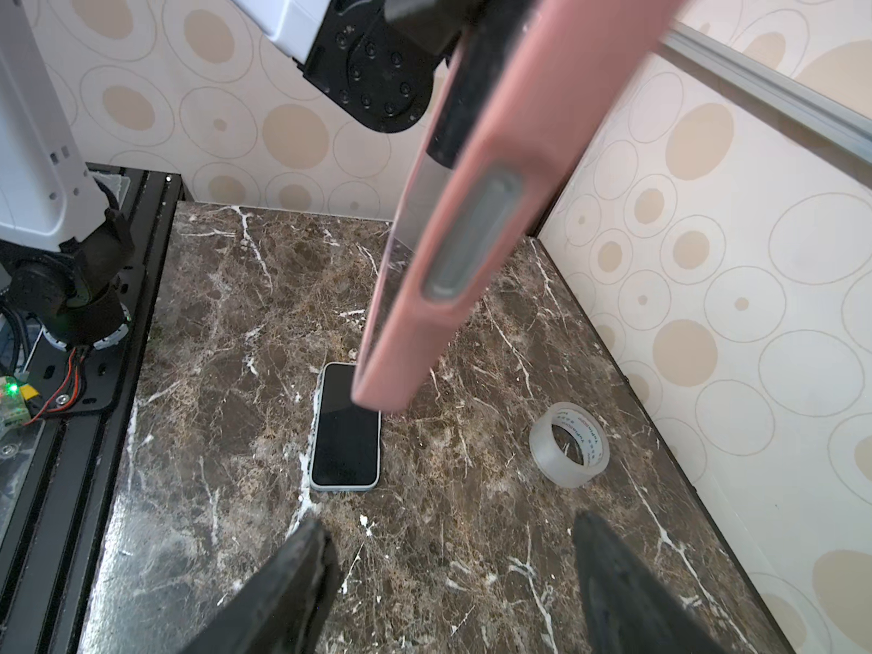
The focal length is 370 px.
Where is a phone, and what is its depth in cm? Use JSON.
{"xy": [344, 459], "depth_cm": 41.0}
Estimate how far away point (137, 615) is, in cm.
29.1
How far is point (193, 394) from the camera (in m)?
0.406
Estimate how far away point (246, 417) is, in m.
0.409
